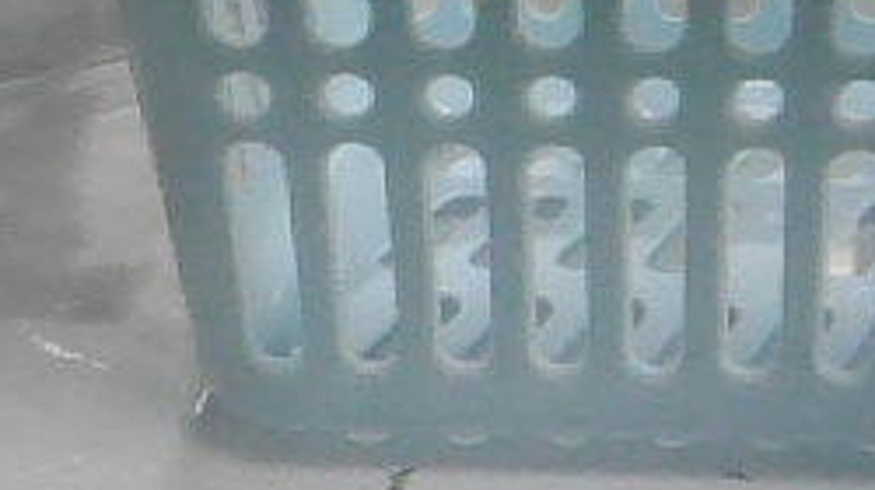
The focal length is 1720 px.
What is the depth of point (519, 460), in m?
0.367
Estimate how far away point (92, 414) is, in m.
0.381
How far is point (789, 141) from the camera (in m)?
0.320
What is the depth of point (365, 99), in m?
0.320
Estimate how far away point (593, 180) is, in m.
0.327
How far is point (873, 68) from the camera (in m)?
0.312
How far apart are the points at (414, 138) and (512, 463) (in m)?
0.085
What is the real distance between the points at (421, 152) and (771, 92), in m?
0.067
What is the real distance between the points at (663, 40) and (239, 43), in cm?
7.8
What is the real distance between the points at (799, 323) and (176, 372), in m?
0.150
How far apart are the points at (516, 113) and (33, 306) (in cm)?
16.7
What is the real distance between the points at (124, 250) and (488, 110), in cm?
16.6
